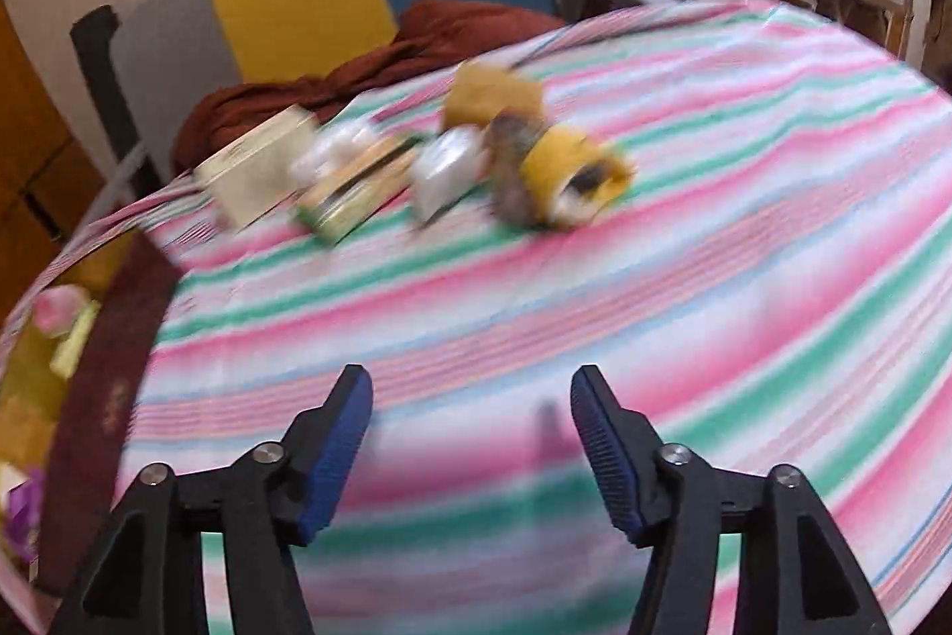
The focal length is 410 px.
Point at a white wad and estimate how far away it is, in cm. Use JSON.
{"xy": [446, 172], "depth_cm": 21.7}
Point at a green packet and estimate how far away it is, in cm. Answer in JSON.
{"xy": [359, 188], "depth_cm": 24.9}
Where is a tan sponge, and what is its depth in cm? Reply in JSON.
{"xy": [493, 94], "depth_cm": 26.1}
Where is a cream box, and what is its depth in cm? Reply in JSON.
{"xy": [258, 175], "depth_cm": 27.5}
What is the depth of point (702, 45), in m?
0.317
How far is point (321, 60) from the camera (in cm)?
80.1
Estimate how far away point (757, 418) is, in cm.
11.5
